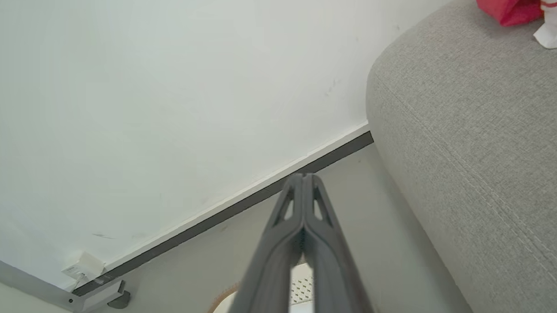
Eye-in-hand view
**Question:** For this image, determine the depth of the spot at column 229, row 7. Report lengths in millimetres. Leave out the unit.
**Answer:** 577

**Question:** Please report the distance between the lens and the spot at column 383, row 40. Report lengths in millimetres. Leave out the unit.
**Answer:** 620

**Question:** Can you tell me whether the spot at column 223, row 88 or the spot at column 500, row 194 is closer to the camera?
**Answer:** spot at column 500, row 194

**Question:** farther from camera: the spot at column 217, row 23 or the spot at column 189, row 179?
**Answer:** spot at column 189, row 179

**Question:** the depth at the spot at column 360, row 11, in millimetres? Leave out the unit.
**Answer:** 587

